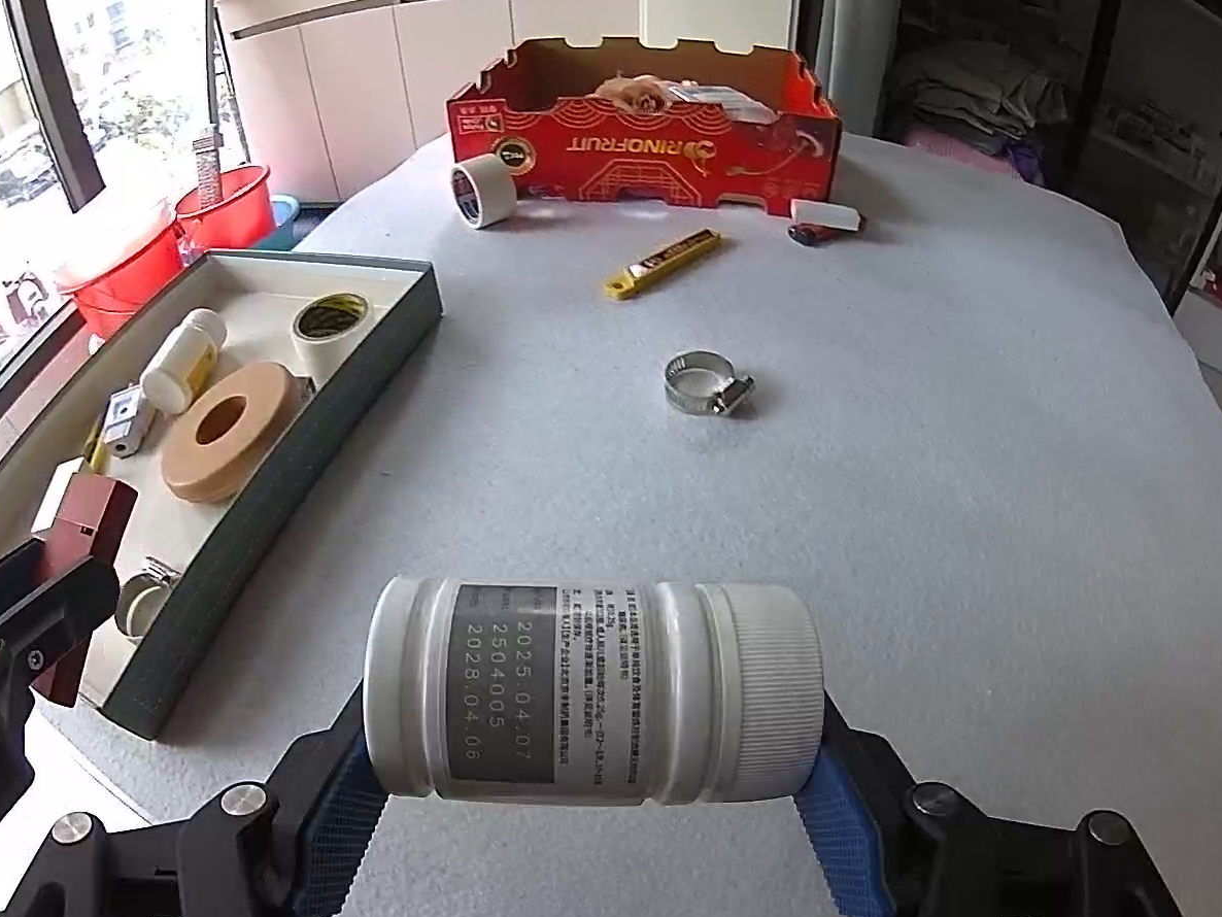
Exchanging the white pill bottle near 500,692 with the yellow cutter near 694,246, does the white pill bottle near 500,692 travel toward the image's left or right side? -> right
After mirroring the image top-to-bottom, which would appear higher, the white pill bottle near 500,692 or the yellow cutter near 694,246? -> the white pill bottle
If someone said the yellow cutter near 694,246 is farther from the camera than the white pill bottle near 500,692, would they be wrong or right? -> right
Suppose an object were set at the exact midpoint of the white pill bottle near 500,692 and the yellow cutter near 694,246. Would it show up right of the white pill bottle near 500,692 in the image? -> yes
